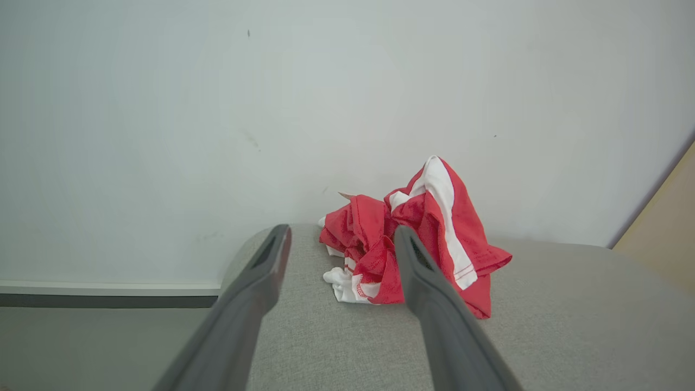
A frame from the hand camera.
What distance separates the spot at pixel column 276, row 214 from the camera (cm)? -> 56.8 cm
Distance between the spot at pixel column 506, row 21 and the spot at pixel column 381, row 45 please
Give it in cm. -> 25.5 cm
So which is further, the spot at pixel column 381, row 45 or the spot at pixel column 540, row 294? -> the spot at pixel column 381, row 45
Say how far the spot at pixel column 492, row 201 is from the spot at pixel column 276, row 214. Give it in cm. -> 56.7 cm
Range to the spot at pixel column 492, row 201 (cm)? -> 71.0 cm
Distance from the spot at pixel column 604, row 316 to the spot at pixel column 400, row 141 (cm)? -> 44.9 cm
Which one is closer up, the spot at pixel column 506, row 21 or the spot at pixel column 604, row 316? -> the spot at pixel column 604, row 316
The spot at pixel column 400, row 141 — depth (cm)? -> 55.5 cm
